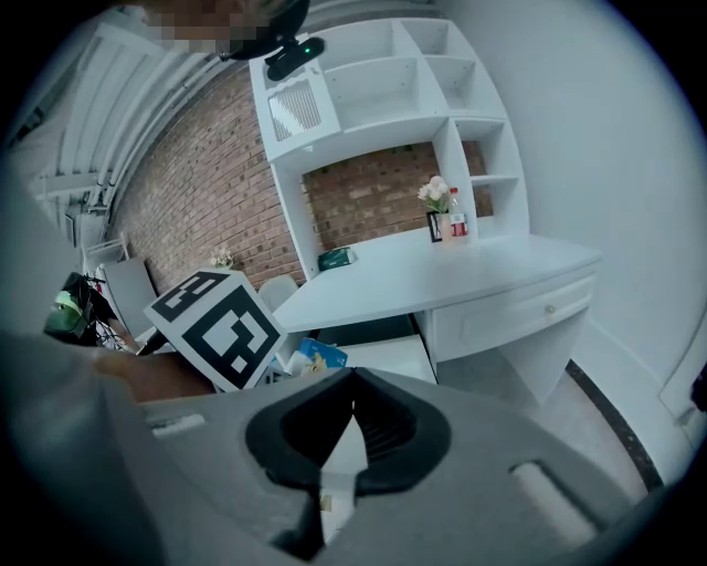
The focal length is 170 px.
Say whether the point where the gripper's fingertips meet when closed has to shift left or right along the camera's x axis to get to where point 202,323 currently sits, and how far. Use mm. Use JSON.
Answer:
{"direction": "left", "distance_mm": 78}

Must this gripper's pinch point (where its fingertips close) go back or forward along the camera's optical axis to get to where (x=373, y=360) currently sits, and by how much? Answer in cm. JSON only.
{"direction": "forward", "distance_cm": 30.0}

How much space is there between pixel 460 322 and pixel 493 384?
2.875ft

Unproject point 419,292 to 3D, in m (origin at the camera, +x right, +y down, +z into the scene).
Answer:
(0.134, 0.022, 0.331)

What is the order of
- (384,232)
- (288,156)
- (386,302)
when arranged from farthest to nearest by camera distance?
(384,232) → (288,156) → (386,302)

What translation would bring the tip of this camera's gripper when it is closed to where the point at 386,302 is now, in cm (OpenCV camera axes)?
(7.0, -1.2, 22.4)

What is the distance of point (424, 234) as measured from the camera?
802 mm

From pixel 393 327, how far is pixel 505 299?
15.38 inches

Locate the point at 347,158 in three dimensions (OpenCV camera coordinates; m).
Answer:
(-0.037, -0.621, 0.721)

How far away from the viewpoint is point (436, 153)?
0.633 meters

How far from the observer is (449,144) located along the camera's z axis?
506 millimetres

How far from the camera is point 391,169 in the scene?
77.5cm

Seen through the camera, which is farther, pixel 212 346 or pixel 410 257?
pixel 410 257

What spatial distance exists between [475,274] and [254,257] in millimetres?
1180

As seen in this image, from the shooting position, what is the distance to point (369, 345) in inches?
15.74

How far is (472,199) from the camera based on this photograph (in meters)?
0.519

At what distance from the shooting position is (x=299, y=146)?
500 mm

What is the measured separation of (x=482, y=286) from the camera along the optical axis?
0.274 m

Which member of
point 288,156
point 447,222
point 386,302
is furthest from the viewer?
point 447,222

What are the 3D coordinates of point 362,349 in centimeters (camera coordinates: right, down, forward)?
(2.0, 17.1, 39.9)

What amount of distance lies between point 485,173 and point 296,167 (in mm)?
1017

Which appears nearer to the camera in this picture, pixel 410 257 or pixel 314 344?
pixel 314 344

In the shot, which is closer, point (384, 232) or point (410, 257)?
point (410, 257)

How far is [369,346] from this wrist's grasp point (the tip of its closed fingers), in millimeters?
312

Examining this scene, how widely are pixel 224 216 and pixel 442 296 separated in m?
1.327

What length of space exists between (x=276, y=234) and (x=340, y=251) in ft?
1.555

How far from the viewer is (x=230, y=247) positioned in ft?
3.278
